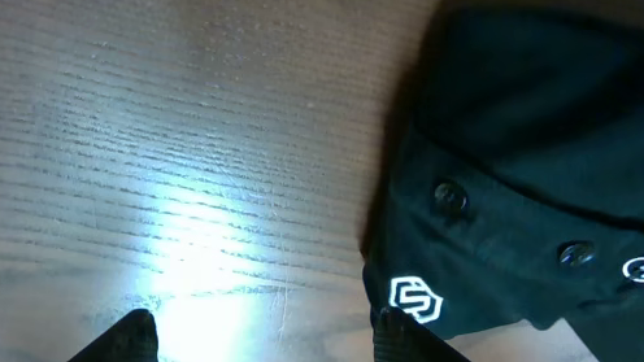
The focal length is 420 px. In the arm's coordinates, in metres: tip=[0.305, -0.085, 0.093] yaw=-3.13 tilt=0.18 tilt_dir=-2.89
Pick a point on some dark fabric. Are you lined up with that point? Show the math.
Dark fabric: at (544, 130)
Going straight down, the gripper lands at: (225, 164)
Gap right in the image: about 0.107 m
Gap up in the image: about 0.028 m
Image right, in the arm's axes = (cos(yaw), sin(yaw)) = (cos(-3.13), sin(-3.13)) = (-1.000, -0.012)
Image up, in the arm's axes = (-sin(yaw), cos(yaw)) = (0.012, -1.000)
Move = gap right * image right + gap up * image up = 0.107 * (-1.000, -0.012) + 0.028 * (0.012, -1.000) = (-0.107, -0.029) m
New position = tip + move = (0.305, -0.085) + (-0.107, -0.029) = (0.198, -0.114) m
Length of the move = sqrt((-0.107)^2 + (-0.029)^2) = 0.111 m
Lined up (within 0.02 m)? 0.111 >= 0.02, so no
